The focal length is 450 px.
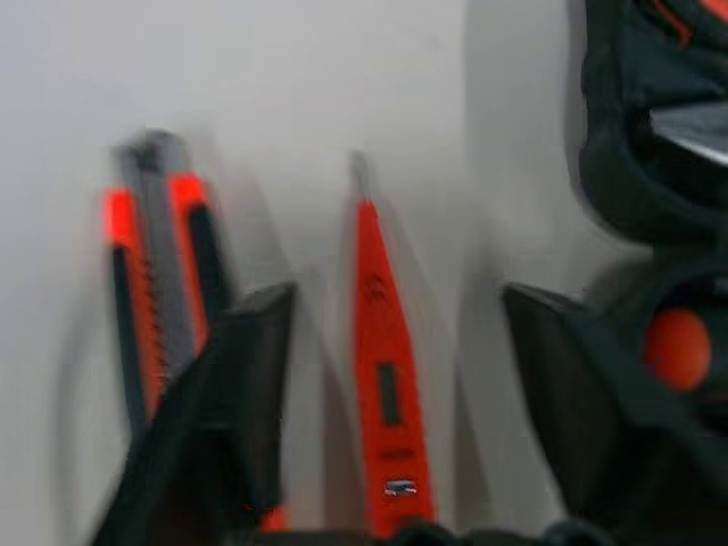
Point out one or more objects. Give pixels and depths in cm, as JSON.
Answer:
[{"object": "orange-and-black utility knife", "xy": [149, 286], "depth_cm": 11.6}, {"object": "slim orange tester screwdriver", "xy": [382, 375], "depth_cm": 11.8}]

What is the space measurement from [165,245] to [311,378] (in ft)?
0.173

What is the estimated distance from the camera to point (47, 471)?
0.354 feet

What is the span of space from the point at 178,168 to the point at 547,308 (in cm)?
10.5

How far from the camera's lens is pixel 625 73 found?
0.128 metres

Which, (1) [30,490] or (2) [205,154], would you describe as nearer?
(1) [30,490]

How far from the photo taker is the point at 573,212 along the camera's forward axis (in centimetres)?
13.5

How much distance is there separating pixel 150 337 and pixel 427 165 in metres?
0.091

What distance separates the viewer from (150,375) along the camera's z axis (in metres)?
0.108

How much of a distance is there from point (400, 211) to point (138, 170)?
7.6 cm

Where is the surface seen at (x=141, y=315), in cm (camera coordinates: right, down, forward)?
(-5.6, 1.1, 11.3)

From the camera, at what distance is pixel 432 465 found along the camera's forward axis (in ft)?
0.384

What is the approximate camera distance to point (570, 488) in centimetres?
7.6

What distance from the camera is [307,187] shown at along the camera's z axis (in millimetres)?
133

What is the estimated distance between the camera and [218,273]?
0.391ft

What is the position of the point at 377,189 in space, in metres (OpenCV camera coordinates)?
(0.004, -0.025, 0.134)

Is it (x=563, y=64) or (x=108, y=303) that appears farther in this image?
(x=563, y=64)
